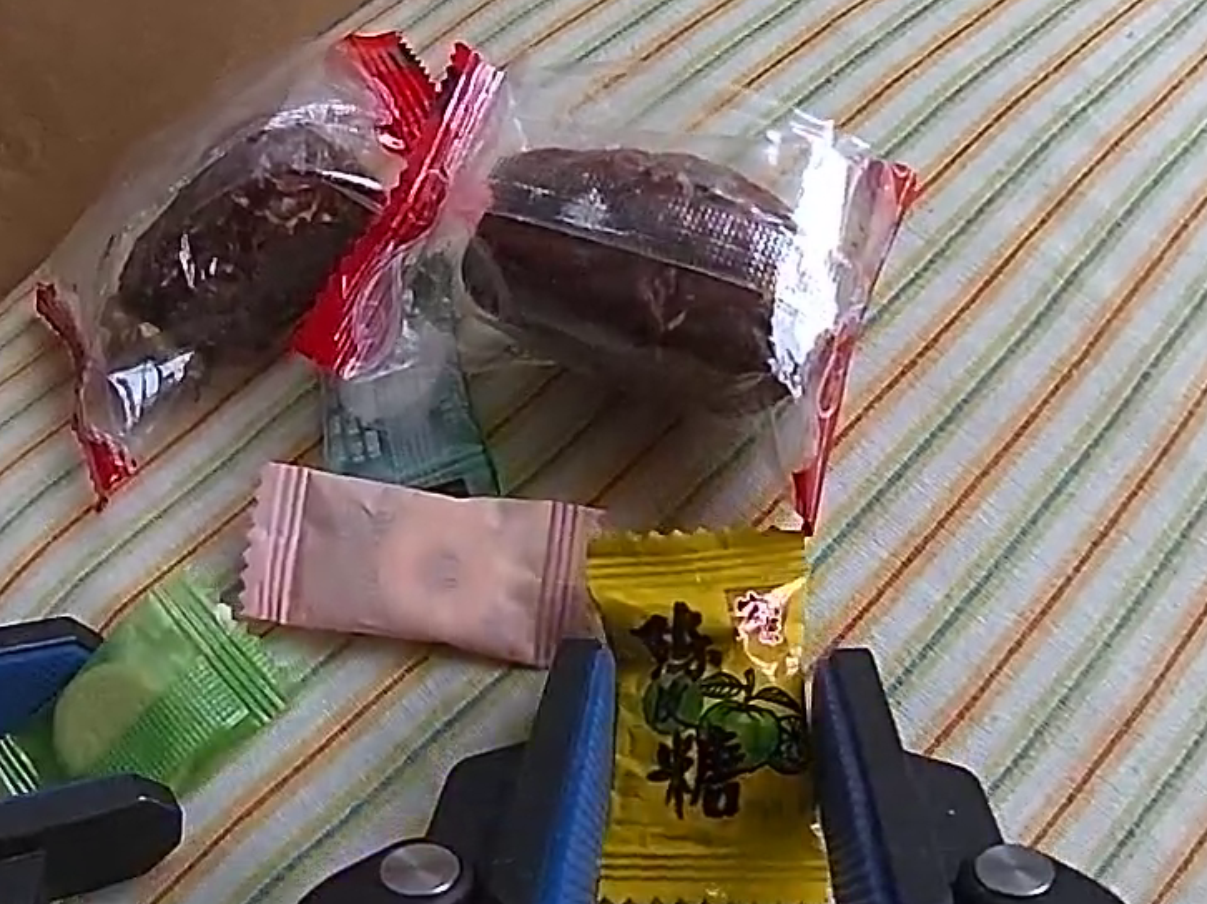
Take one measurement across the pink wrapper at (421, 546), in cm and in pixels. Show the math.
Actual size: about 2.0 cm
Edges: (408, 641), (429, 492)
Size in pixels = sqrt((429 - 408)^2 + (641 - 492)^2) = 150 px
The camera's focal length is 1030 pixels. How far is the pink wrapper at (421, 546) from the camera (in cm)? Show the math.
Distance = focal length * actual size / size in pixels = 1030 * 2.0 / 150 = 13.7 cm
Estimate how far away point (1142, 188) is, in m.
0.17
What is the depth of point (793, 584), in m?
0.12
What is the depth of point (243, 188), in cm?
13.9
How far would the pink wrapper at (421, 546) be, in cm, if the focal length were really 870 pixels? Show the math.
Distance = focal length * actual size / size in pixels = 870 * 2.0 / 150 = 11.6 cm
